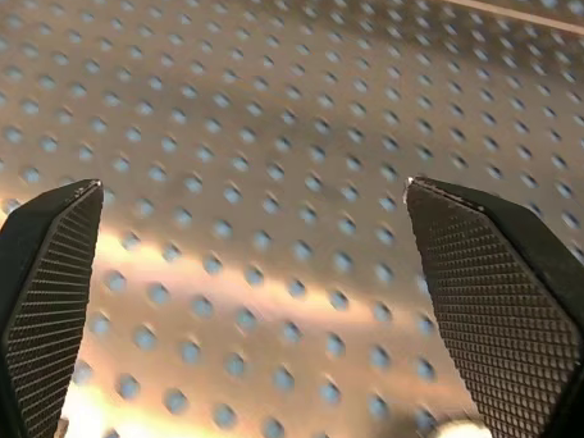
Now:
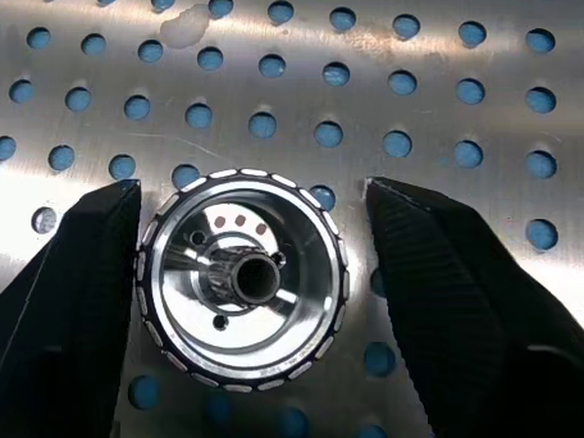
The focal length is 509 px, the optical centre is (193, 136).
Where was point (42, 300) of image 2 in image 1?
on the gripper
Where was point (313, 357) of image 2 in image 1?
out of view
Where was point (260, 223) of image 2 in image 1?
out of view
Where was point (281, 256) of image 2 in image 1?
out of view
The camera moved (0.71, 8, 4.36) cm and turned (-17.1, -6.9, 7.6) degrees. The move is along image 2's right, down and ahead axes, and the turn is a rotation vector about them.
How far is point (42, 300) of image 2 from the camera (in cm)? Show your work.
Same point in image 1: it moves with the camera, so can't triangulate
Depth ≈ 6.6 cm
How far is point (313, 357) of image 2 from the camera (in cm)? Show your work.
Same point in image 1: out of view, so can't triangulate
Depth ≈ 9.6 cm
